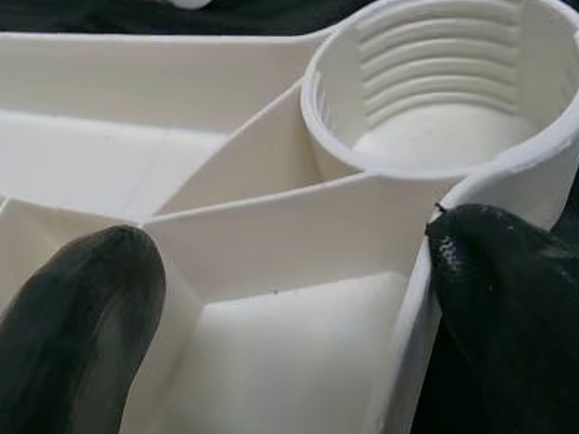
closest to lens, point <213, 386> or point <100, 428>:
Point <100, 428>
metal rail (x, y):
No metal rail in this image
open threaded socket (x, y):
<441, 81>
